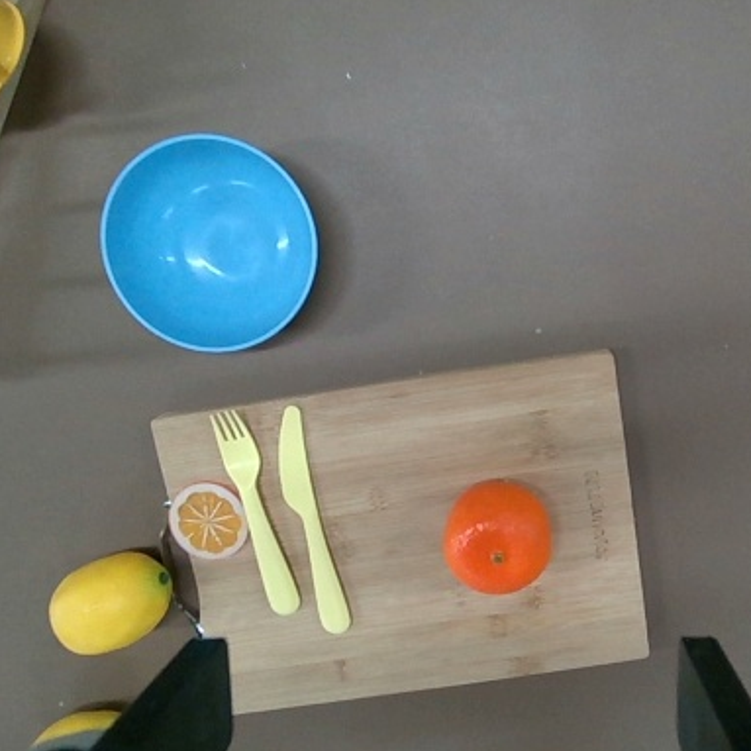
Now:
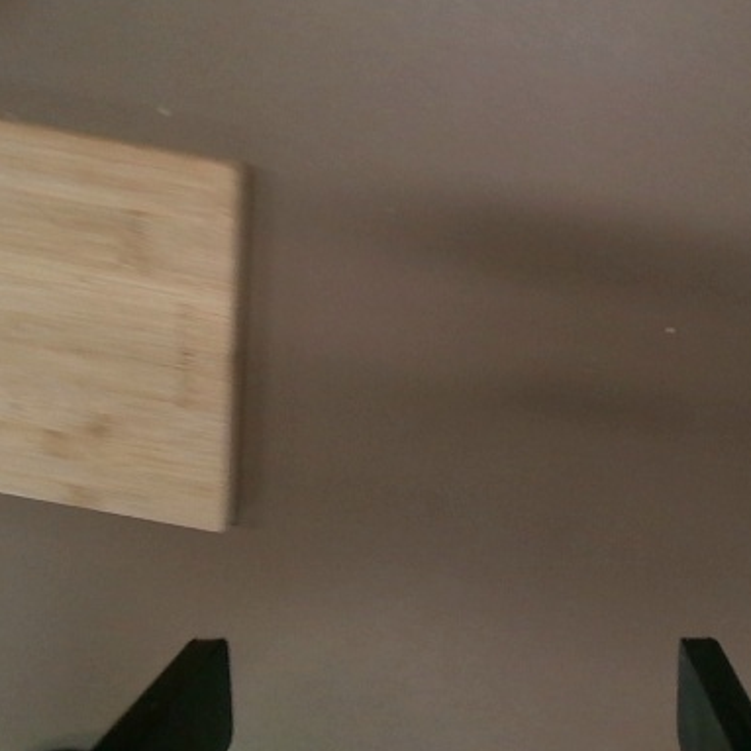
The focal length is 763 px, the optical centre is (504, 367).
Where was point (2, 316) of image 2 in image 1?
[443, 531]
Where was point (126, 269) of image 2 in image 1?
[538, 459]
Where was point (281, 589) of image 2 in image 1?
hidden
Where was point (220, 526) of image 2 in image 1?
[646, 652]
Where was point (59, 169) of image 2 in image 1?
[474, 399]
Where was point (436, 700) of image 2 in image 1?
out of view
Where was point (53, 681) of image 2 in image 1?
out of view
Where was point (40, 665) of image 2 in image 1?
out of view
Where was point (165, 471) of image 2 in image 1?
[594, 618]
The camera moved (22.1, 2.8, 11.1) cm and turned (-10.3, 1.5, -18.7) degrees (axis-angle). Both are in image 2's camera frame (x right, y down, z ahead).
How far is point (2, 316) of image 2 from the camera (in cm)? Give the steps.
Same point in image 1: (443, 531)
Lens distortion: small
Without the rotation = (443, 531) rotated by (10.3, -1.5, 18.7) degrees = (398, 363)
Shift in x = 398 - 2 = 396 px
Pixels from centre = 398 - 504 = -106 px
Depth = (focal length * move right - pixels from centre * move ahead) / shift = (763 * 22.1 - (-106) * 11.1) / 396 = (16862.3 - (-1176.6)) / 396 = 18038.9 / 396 = 45.6 cm
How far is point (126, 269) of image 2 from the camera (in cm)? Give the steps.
Same point in image 1: (538, 459)
Lens distortion: small
Without the rotation = (538, 459) rotated by (10.3, -1.5, 18.7) degrees = (509, 327)
Shift in x = 509 - 126 = 383 px
Pixels from centre = 509 - 504 = 5 px
Depth = (focal length * move right - pixels from centre * move ahead) / shift = (763 * 22.1 - 5 * 11.1) / 383 = (16862.3 - 55.5) / 383 = 16806.8 / 383 = 43.9 cm
